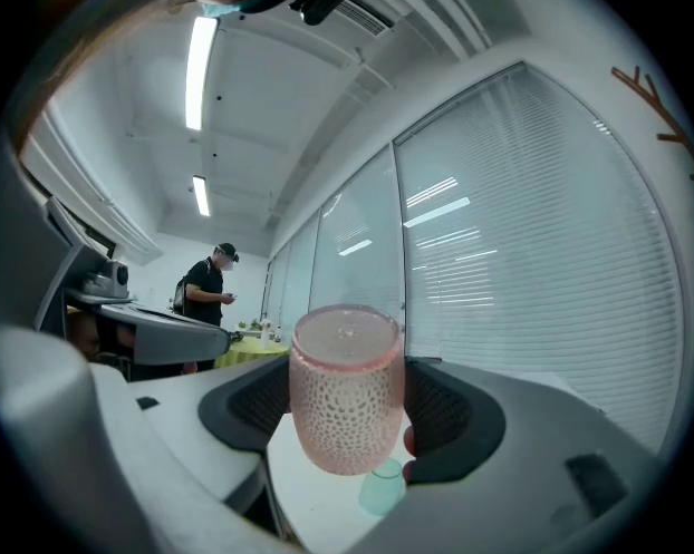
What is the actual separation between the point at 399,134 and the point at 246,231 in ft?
13.40

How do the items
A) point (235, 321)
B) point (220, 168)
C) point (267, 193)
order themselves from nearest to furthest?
point (220, 168), point (267, 193), point (235, 321)

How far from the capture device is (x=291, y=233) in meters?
2.56

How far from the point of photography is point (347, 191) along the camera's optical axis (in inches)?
54.90

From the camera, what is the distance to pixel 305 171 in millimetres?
2461

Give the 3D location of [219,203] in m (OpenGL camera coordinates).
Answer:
(-2.848, 1.642, -3.051)

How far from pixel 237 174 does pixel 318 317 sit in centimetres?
348.3

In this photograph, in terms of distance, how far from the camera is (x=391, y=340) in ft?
0.26

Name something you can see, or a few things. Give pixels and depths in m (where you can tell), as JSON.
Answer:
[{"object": "pink cup", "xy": [348, 400], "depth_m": 0.064}, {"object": "green cup", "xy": [382, 486]}]

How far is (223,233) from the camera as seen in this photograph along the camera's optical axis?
347.8cm

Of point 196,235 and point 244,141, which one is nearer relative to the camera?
point 244,141

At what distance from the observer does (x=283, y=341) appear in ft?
6.23

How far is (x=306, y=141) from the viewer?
1785 millimetres

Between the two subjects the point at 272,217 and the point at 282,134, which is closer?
the point at 282,134

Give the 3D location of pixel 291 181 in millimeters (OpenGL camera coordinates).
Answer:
(-971, 1689, -2651)

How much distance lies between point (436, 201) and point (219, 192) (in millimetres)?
3878

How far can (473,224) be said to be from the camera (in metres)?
0.55

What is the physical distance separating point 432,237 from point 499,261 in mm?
301
